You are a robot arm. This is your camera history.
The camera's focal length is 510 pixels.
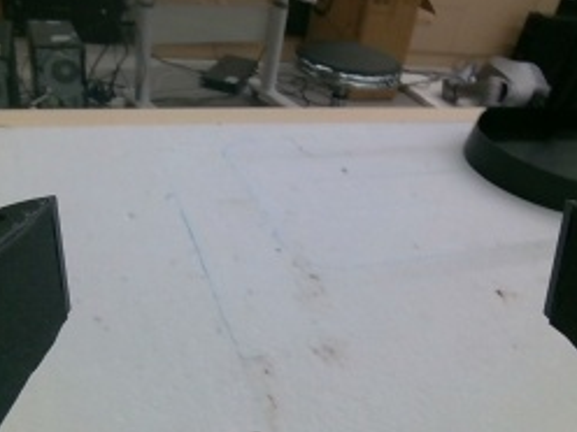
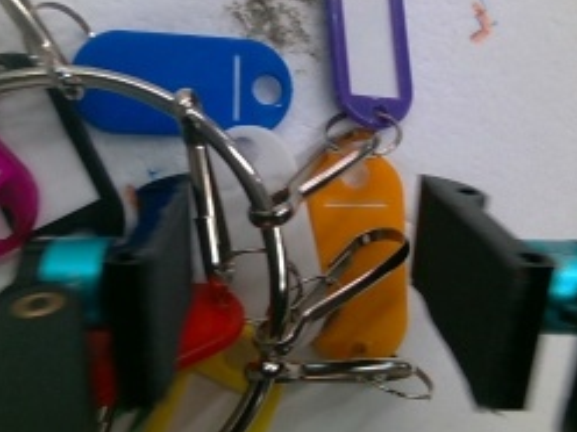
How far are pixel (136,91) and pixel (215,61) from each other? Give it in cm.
2.0cm
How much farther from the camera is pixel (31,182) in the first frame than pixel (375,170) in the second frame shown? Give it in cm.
20.2cm
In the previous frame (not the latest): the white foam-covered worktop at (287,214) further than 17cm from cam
Yes
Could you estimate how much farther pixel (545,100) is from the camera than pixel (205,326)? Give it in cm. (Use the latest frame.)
4.5cm
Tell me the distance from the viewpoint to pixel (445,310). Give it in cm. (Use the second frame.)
8.6cm
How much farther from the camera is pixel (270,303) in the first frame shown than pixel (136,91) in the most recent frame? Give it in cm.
16.9cm
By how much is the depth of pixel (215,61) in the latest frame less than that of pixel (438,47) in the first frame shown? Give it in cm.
274.8cm
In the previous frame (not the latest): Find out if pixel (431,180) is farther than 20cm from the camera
Yes
